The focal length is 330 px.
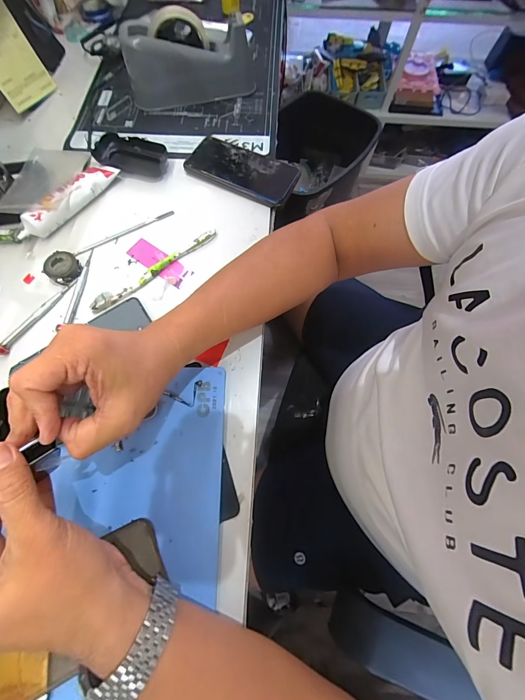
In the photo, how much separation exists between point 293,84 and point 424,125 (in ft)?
1.782

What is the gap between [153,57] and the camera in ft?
1.427

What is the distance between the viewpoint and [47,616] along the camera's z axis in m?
0.218

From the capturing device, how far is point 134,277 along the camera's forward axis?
0.406 m

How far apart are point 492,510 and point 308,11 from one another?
1.307 metres

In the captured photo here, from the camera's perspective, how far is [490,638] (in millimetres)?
194

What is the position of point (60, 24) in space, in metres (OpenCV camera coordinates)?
(-0.432, -0.695, 0.573)

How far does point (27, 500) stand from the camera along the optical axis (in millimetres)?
222

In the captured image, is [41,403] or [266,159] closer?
[41,403]

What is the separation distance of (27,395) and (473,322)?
0.997ft

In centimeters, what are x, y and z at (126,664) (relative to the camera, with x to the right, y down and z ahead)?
(-8.6, 19.0, 23.5)

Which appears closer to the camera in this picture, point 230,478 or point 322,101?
point 230,478

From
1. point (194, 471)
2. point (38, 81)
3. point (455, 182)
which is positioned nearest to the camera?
point (455, 182)

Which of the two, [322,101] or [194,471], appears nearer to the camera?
[194,471]

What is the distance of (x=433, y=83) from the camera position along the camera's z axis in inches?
43.17

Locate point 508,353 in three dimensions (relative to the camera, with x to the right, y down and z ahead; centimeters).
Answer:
(14.1, -0.2, 19.4)

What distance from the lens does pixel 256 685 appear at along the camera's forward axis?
27.1cm

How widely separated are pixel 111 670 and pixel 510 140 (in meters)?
0.440

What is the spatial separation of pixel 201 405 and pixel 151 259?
206mm

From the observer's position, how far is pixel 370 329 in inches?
23.52

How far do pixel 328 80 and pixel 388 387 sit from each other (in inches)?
50.52

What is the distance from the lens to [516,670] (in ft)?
0.590

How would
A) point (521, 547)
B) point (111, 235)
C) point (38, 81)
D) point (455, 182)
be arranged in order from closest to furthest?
1. point (521, 547)
2. point (455, 182)
3. point (111, 235)
4. point (38, 81)
